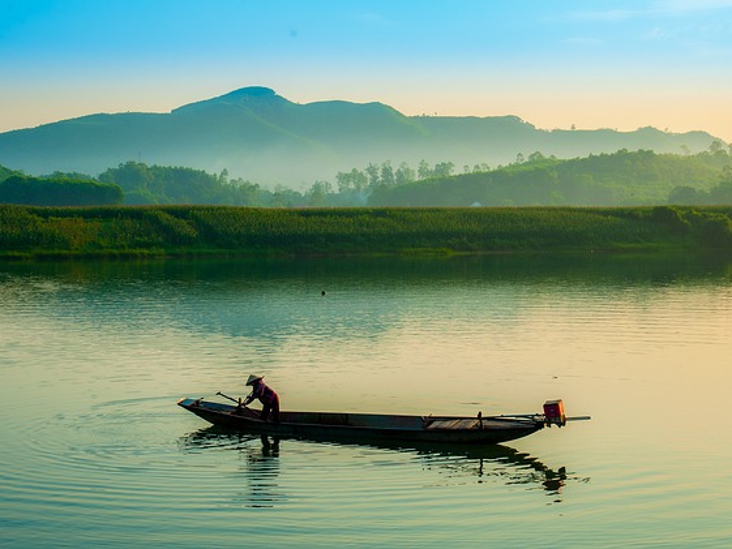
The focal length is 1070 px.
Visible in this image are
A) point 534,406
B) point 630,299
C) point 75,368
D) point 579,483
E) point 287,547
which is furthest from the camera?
point 630,299

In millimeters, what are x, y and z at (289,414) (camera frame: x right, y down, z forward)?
(-2347, 4255, 32472)

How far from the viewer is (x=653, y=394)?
39201 millimetres

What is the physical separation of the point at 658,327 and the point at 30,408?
3377cm

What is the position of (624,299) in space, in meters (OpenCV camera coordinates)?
(17.02, 1.63, 70.47)

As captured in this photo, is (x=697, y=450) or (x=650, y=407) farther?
(x=650, y=407)

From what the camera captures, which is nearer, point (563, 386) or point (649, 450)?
point (649, 450)

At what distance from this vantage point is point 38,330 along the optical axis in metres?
54.5

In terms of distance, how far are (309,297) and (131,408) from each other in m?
35.5

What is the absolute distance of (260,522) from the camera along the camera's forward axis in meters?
24.8

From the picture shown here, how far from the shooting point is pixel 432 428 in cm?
3089

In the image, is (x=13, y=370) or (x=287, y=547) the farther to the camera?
(x=13, y=370)

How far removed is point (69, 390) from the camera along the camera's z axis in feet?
128

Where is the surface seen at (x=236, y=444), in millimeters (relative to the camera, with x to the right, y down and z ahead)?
(-3903, 5125, 32171)

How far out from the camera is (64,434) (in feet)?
107

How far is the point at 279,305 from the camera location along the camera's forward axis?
66.3m

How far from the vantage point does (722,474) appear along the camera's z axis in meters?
29.1

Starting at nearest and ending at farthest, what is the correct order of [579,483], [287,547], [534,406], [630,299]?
[287,547] → [579,483] → [534,406] → [630,299]

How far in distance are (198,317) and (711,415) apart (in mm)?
31816

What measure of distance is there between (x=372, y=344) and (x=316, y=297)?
21579mm

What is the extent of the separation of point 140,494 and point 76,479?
2.40 meters

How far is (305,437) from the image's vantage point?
3193cm

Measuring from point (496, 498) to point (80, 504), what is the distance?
405 inches
